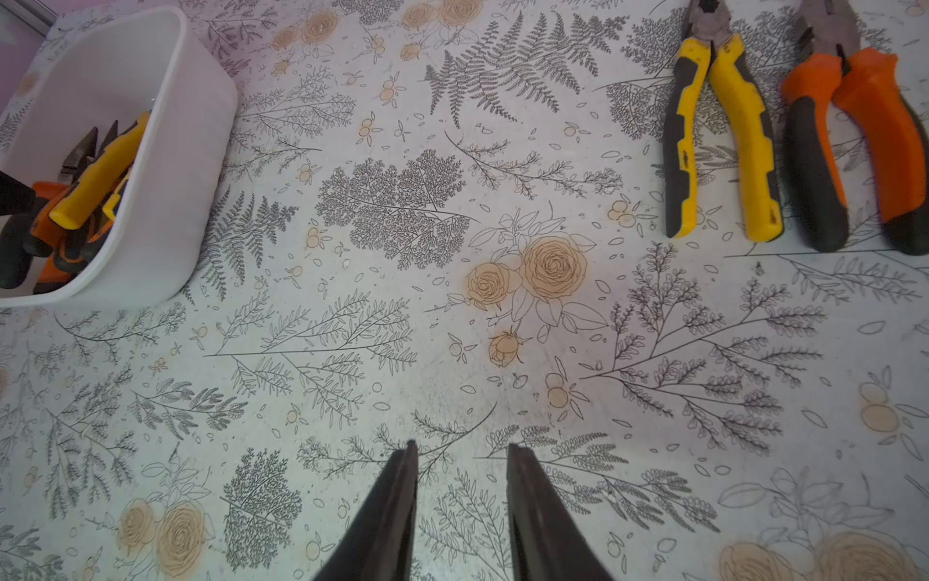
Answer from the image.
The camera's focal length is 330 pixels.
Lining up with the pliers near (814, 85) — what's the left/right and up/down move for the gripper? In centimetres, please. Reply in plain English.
Move 19.4 cm to the right and 9.9 cm up to align with the pliers near (814, 85).
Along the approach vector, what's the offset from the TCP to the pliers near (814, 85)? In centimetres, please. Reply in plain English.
Close to 14.3 cm.
